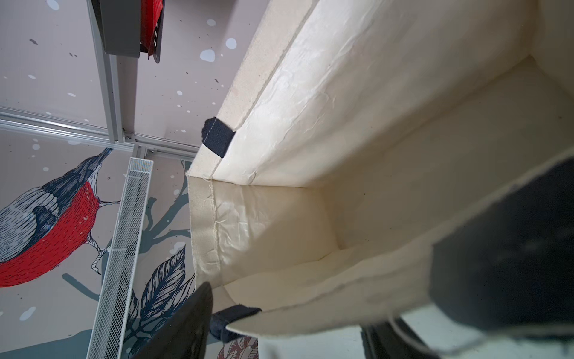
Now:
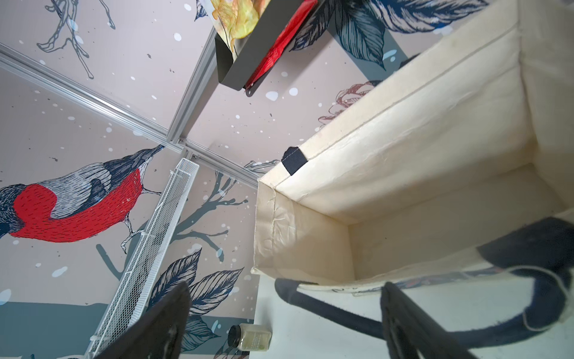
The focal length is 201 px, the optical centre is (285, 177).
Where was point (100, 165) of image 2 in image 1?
[39, 190]
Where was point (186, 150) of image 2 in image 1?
[139, 146]
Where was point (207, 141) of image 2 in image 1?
[160, 129]
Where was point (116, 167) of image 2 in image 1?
[59, 187]
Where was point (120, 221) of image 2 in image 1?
[83, 243]
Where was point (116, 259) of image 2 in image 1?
[89, 283]
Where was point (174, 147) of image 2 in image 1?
[123, 146]
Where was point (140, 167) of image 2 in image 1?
[89, 179]
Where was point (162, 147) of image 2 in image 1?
[110, 150]
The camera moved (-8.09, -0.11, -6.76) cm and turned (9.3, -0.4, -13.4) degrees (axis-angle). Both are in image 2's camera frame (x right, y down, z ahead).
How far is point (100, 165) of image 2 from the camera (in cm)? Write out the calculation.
Match in image 1: (39, 190)
Lens distortion: small
With the camera's turn undone = (39, 190) rotated by (-9.3, 0.4, 13.4) degrees = (42, 165)
Disparity in x = 42 - 100 = -58 px
Pixels from centre = 42 - 285 = -243 px
Depth = (focal length × move right - pixels from centre × move ahead) / disparity = (201 × (-8.09) - (-243) × (-6.76)) / (-58) = (-1626.09 - 1642.68) / (-58) = -3268.77 / (-58) = 56.4 cm
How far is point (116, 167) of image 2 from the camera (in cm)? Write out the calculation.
Match in image 1: (59, 187)
Lens distortion: small
With the camera's turn undone = (59, 187) rotated by (-9.3, 0.4, 13.4) degrees = (62, 167)
Disparity in x = 62 - 116 = -54 px
Pixels from centre = 62 - 285 = -223 px
Depth = (focal length × move right - pixels from centre × move ahead) / disparity = (201 × (-8.09) - (-223) × (-6.76)) / (-54) = (-1626.09 - 1507.48) / (-54) = -3133.57 / (-54) = 58.0 cm
